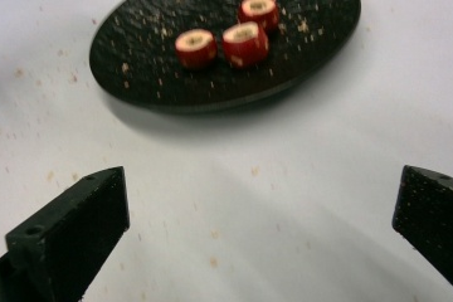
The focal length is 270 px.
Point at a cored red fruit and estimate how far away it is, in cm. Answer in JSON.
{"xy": [195, 43], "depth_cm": 18.7}
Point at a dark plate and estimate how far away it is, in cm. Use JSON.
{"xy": [140, 72], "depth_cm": 19.7}
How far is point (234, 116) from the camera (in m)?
0.177
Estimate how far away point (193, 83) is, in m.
0.181
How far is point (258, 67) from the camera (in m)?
0.180
